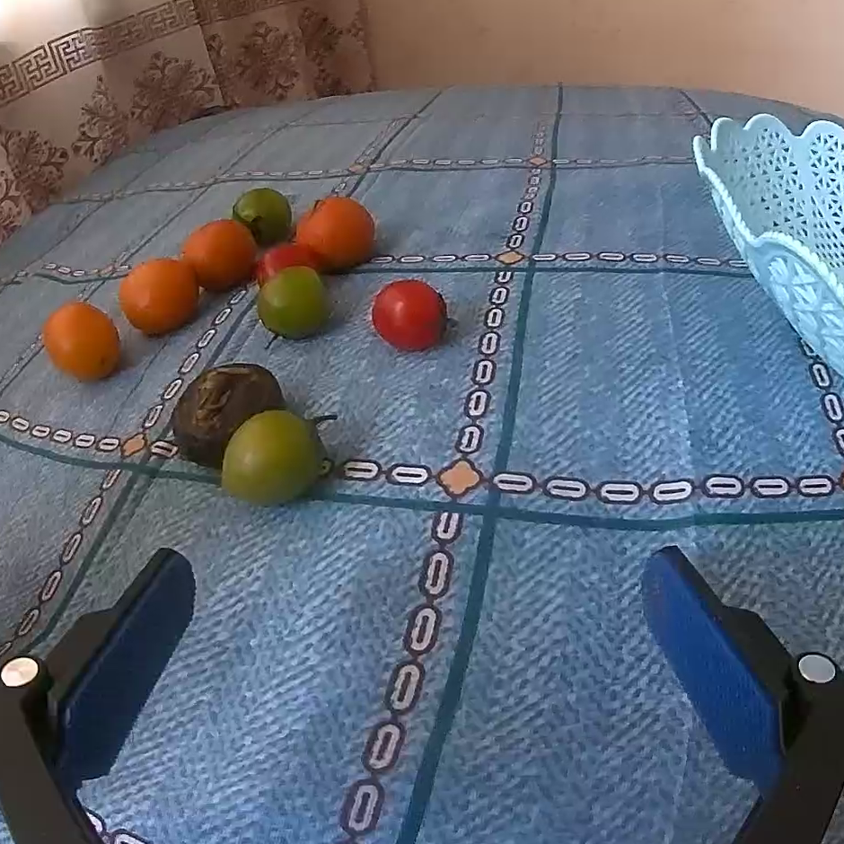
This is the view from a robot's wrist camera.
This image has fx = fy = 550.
Operator: Estimate the round green fruit @ (276,452)'s real width, not how big it looks in the image. (in centimetres)
Robot: 3.0 cm.
Operator: Of the round green fruit @ (276,452) and the pale blue lacy basket, which is a longer way from the camera?
Robot: The pale blue lacy basket.
Operator: How far off is the orange @ (162,290) from whoever took this picture, in centimetres?
Robot: 24.0 cm.
